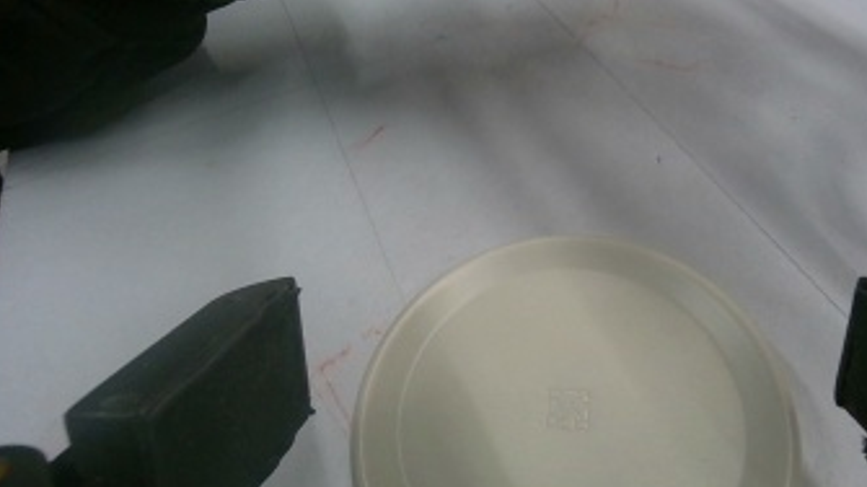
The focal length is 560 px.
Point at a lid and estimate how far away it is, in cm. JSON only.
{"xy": [575, 439], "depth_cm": 10.1}
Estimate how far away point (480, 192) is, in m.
0.16
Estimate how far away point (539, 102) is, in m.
0.18
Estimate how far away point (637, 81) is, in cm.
18.6
